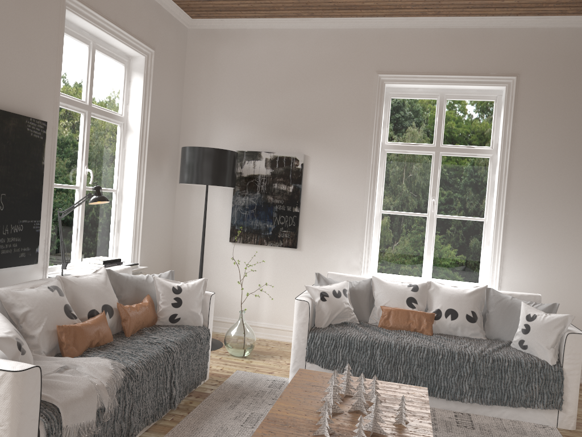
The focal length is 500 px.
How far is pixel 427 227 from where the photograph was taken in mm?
4773

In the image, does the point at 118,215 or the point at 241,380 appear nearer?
the point at 241,380

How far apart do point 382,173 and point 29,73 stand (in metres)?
3.09

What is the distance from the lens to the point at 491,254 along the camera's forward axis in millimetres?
4502

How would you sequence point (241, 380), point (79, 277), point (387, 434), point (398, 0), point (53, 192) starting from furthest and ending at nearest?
point (398, 0) → point (241, 380) → point (53, 192) → point (79, 277) → point (387, 434)

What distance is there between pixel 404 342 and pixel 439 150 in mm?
2008

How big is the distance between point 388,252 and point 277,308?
1.20m

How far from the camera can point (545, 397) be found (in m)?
3.28

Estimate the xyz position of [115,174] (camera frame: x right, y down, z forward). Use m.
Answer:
(-1.54, -0.38, 4.43)

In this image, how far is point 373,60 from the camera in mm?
4691

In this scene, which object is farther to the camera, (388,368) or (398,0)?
(398,0)

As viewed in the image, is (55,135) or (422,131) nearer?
(55,135)

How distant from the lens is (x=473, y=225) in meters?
4.70

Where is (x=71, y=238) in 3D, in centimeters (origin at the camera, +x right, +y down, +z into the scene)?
(-170, 15, 392)

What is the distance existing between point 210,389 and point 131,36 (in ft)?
9.30

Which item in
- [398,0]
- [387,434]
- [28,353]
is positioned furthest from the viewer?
[398,0]

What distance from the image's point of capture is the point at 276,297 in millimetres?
4915

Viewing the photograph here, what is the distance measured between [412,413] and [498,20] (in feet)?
11.4

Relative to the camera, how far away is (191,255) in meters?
5.11

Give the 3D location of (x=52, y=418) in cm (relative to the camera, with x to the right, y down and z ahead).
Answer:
(-95, 80, 202)

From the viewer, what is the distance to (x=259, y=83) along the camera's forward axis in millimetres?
4942

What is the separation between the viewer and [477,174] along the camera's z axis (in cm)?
469

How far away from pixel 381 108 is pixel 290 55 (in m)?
1.02
